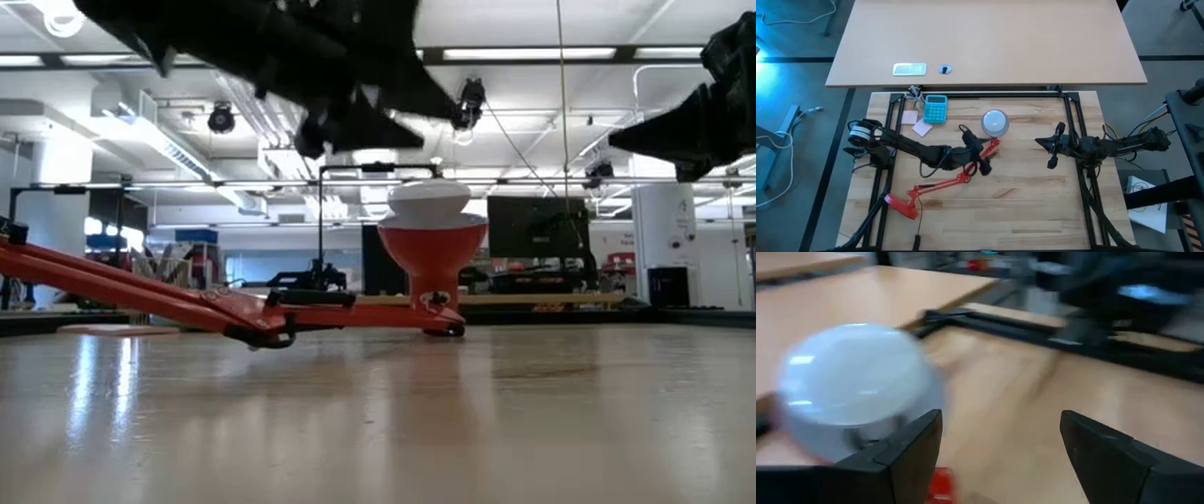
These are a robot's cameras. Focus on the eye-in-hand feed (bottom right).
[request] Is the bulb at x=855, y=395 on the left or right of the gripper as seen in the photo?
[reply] left
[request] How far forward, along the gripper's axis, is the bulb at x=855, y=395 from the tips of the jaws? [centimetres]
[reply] 4.6
